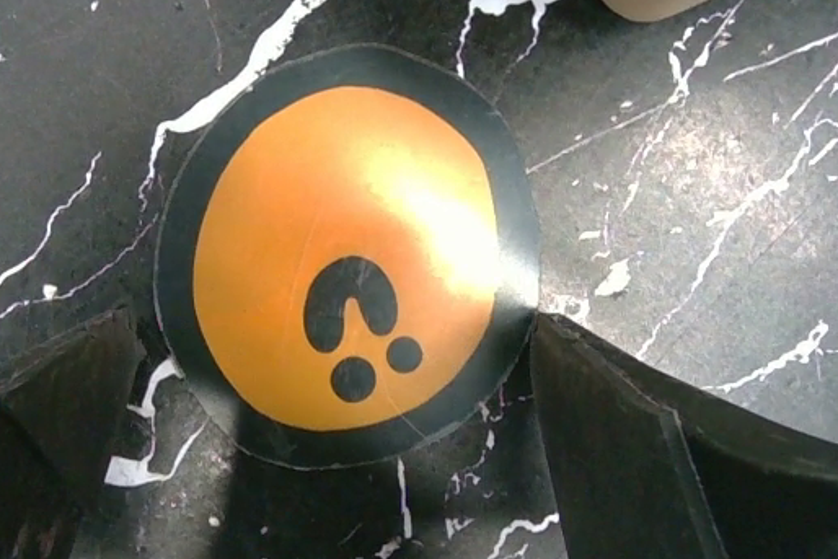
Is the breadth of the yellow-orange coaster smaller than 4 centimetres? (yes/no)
No.
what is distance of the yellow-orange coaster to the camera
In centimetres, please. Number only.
15.4
